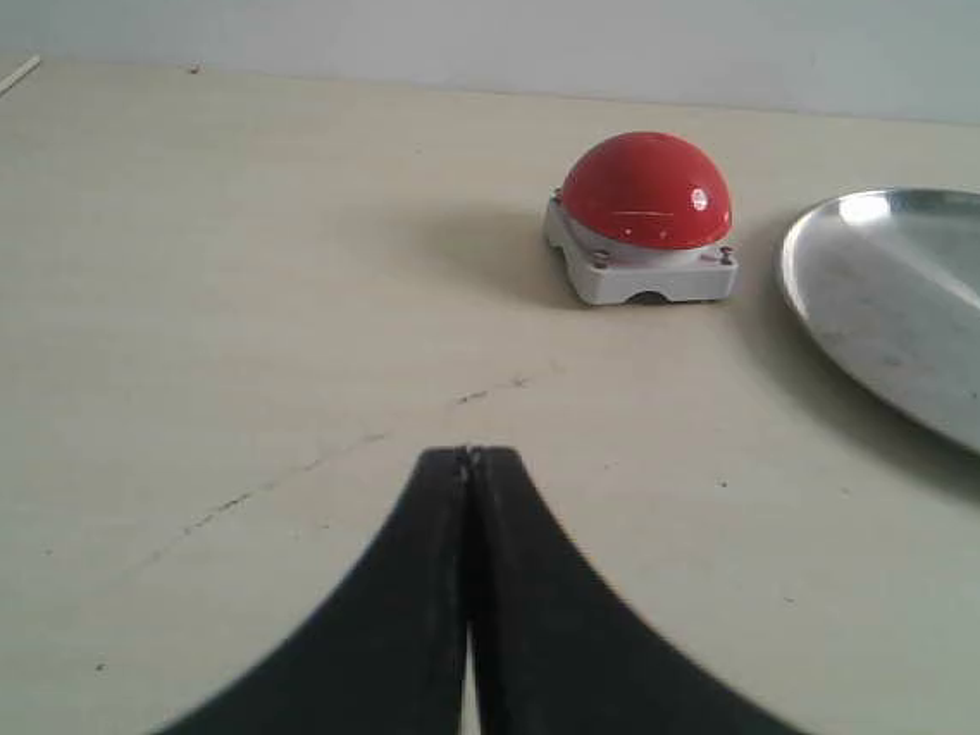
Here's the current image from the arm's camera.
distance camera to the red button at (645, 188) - 44.6cm.
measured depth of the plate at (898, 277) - 50.2cm.
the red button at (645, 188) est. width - 9.0cm.
